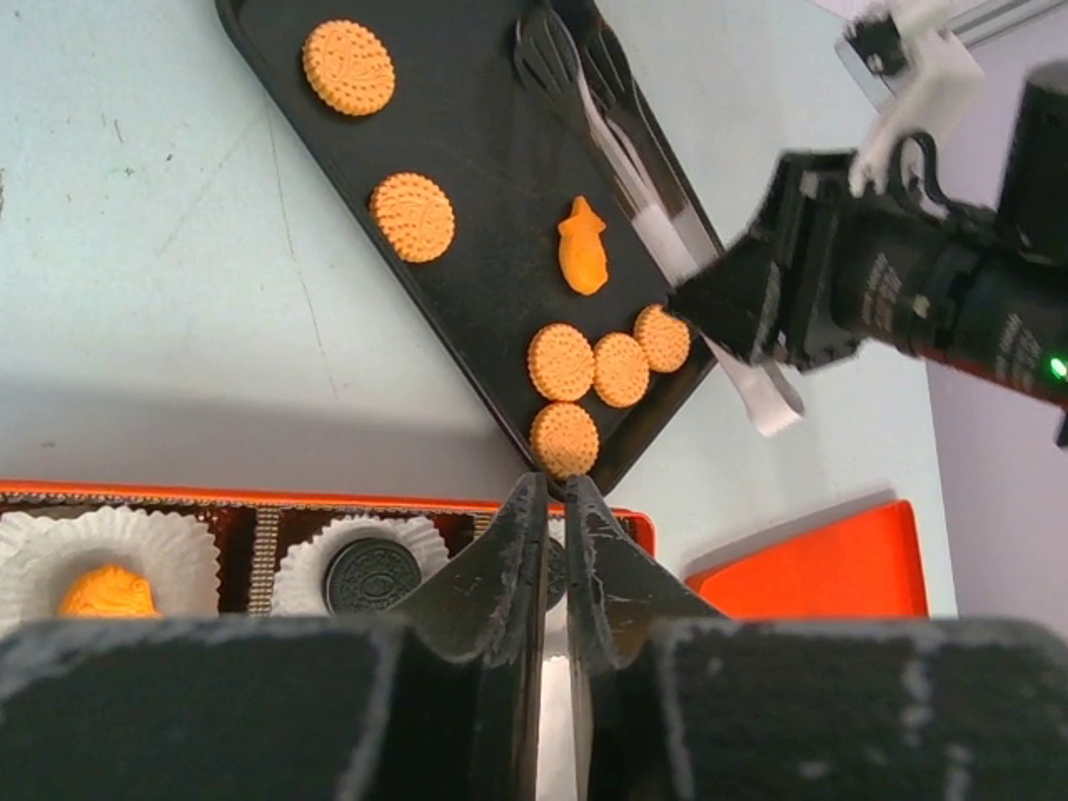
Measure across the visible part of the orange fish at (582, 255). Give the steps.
Actual size ≈ 6.6 cm
Edges: (579, 196), (585, 294)
Apparent size = √((585 - 579)² + (294 - 196)²) = 98 px
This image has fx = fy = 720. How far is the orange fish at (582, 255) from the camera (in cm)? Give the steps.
Depth = focal length × actual size / apparent size = 720 × 6.6 / 98 = 48.5 cm
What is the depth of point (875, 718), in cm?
3.1
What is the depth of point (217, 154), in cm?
33.8
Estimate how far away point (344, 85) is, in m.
0.369
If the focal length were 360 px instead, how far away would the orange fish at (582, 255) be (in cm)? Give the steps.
Depth = focal length × actual size / apparent size = 360 × 6.6 / 98 = 24.2 cm
